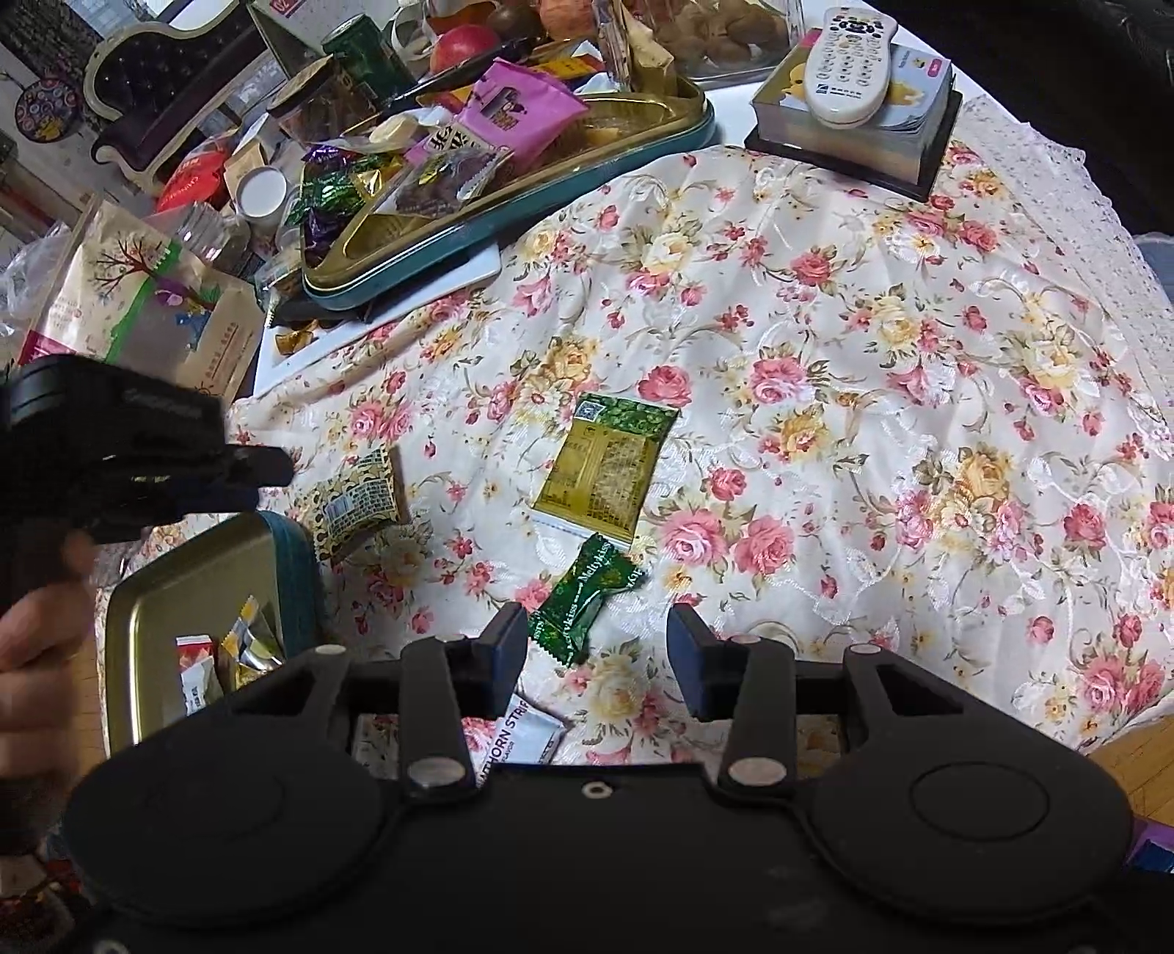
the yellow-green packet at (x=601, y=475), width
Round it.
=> about 5 centimetres
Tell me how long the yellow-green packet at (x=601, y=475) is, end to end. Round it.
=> about 7 centimetres
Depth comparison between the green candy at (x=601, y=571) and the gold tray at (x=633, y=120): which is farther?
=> the gold tray
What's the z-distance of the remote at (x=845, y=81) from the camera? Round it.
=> about 22 centimetres
